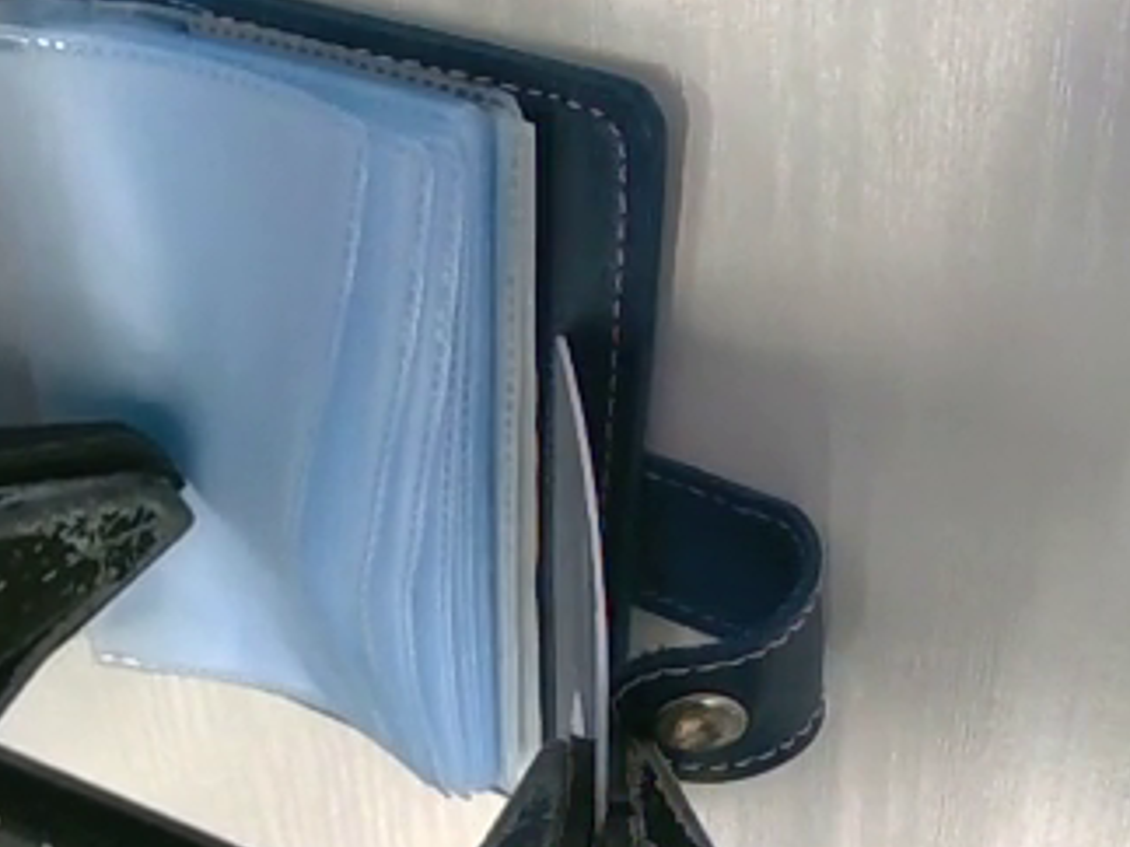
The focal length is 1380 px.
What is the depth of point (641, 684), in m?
0.141
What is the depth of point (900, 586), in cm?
14.8
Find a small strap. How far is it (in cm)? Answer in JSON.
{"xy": [729, 554], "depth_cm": 15.4}
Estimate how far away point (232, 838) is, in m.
0.248
